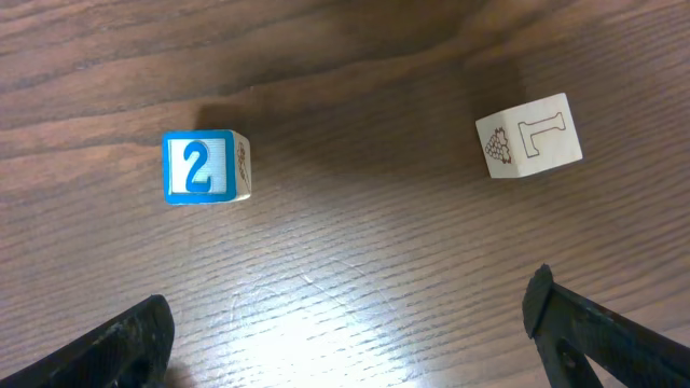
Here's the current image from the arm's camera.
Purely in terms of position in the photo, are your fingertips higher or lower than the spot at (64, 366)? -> higher
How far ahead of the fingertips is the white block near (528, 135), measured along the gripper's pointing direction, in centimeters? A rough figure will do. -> 8
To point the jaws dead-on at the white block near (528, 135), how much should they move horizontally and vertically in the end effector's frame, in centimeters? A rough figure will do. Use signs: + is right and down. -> 8, -3
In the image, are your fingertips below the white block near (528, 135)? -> yes
